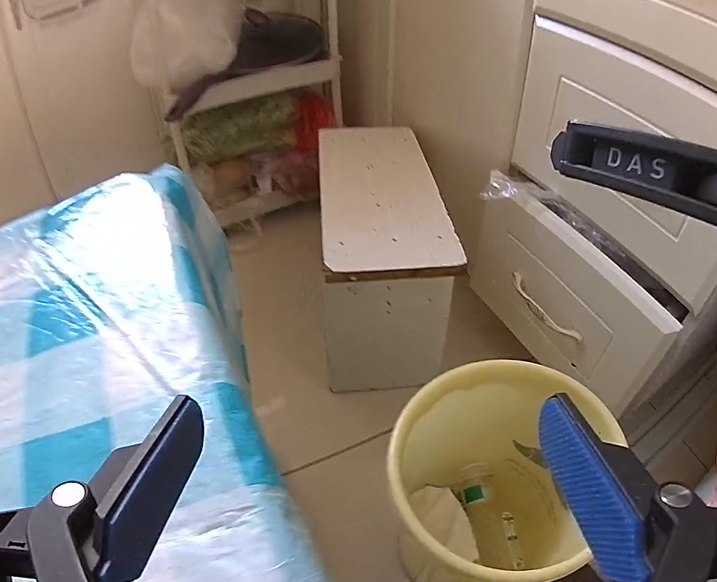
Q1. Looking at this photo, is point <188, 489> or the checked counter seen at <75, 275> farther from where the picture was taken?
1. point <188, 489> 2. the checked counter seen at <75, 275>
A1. 2.

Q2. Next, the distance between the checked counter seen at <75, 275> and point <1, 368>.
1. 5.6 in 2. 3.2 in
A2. 2.

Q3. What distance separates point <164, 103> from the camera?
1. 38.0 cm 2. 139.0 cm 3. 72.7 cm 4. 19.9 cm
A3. 3.

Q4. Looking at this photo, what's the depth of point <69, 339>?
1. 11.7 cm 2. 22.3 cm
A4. 2.

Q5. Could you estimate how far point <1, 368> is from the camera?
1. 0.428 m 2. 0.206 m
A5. 2.

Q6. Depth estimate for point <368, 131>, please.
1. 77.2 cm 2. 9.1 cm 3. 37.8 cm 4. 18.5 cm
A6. 1.

